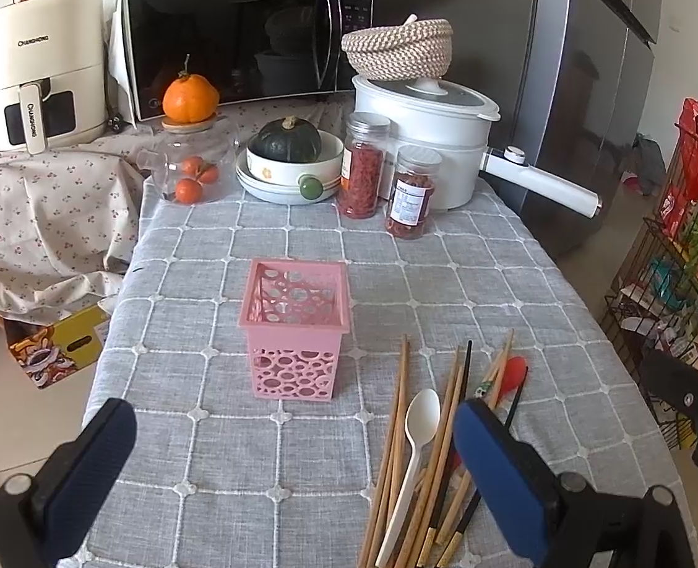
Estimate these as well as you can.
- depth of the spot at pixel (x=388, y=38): 443 mm.
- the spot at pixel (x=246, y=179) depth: 529 mm.
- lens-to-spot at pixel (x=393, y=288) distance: 445 mm.
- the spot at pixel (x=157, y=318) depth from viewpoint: 361 mm.
